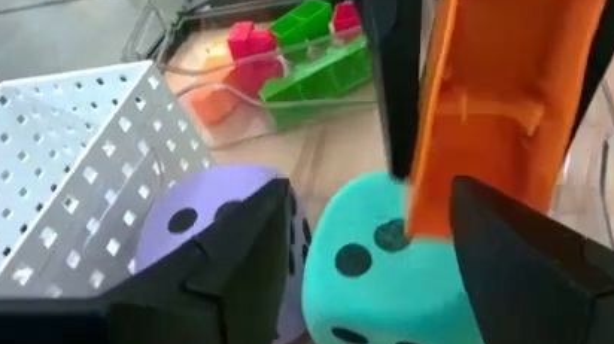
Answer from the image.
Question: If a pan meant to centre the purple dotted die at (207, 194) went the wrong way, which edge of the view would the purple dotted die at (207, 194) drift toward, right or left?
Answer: left

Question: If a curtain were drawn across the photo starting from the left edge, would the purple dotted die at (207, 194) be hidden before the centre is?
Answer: yes

